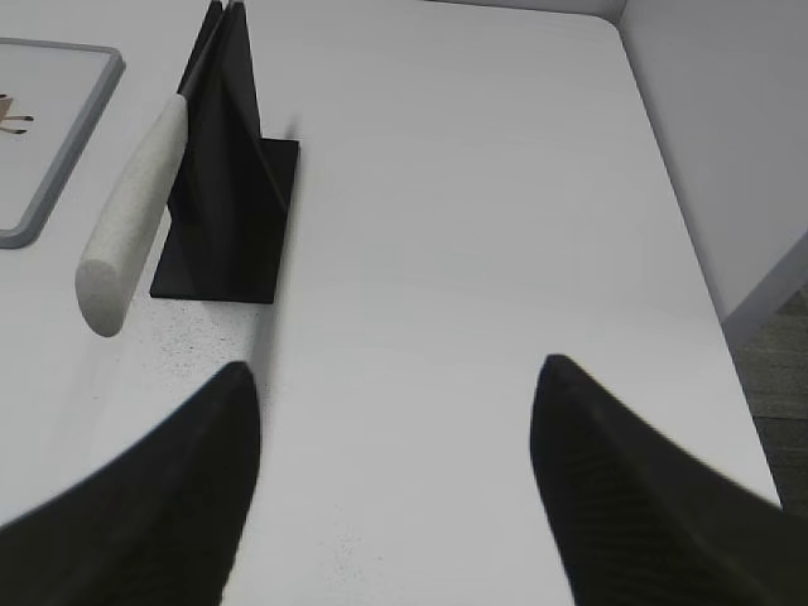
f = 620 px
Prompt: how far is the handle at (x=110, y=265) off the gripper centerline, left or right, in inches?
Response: 4.2 in left, approximately.

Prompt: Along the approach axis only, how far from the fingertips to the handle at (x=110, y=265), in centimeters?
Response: 12.0 cm.

